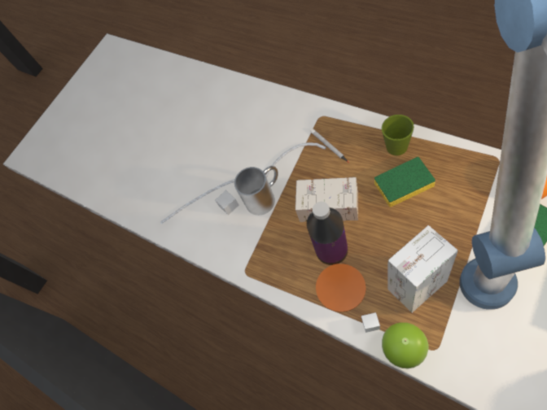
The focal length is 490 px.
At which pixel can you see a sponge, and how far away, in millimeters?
(404, 181), 1070 millimeters

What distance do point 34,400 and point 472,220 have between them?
1632 mm

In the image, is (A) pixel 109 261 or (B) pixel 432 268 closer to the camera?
(B) pixel 432 268

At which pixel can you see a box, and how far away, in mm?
[420,268], 835 mm

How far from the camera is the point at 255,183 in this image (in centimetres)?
114.1

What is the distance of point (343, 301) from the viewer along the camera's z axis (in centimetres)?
100.5

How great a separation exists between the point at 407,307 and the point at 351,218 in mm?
221

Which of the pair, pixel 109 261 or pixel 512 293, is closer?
pixel 512 293

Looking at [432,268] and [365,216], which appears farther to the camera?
[365,216]

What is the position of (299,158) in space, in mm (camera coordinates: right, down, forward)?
(64, -113, 1185)

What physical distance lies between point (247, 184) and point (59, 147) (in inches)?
24.15

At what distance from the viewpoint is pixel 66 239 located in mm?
2041

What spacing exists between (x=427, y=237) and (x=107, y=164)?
86.1 cm

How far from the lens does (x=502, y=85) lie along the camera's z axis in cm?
194.6

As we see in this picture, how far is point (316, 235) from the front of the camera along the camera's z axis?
0.92m

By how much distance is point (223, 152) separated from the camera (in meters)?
1.24

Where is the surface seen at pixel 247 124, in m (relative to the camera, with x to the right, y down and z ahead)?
(-0.067, -0.208, 1.263)

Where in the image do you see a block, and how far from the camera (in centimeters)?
(227,202), 112.9 centimeters

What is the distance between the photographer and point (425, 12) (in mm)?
2192

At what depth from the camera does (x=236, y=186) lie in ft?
3.52
